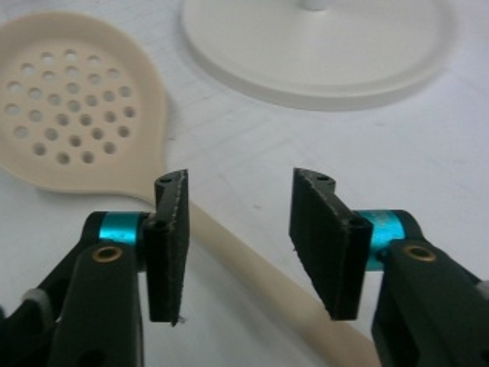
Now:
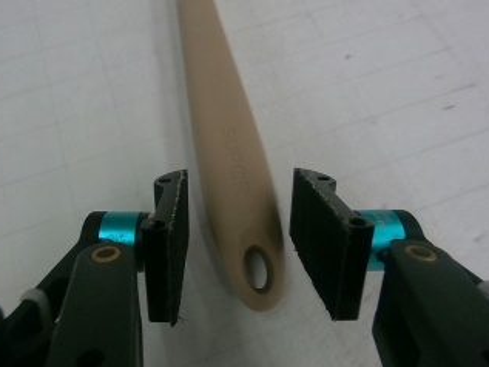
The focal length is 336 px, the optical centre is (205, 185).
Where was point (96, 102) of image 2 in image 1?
hidden
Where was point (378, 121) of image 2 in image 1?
[286, 261]
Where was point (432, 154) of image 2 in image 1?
hidden
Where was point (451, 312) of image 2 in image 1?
on the gripper
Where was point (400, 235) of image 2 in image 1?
on the gripper
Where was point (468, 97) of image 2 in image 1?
hidden
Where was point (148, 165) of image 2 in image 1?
hidden
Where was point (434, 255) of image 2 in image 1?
on the gripper
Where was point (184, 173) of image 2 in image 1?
on the gripper
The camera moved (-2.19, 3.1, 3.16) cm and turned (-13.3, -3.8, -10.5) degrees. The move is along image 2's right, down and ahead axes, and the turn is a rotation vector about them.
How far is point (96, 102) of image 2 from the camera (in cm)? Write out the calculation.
Same point in image 1: hidden, so can't triangulate
Estimated depth ≈ 13.5 cm
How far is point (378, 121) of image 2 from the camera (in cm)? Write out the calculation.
Same point in image 1: (286, 261)
Lens distortion: small
Corrected for the turn = (286, 261) rotated by (13.3, 3.8, 10.5) degrees = (299, 198)
Parallax in x = 299 - 378 = -79 px
Pixels from centre = 299 - 205 = 94 px
Depth = (focal length · move right - pixels from centre · move ahead) / parallax = (336 · (-2.19) - 94 · 3.16) / (-79) = (-735.84 - 297.04) / (-79) = -1032.88 / (-79) = 13.1 cm
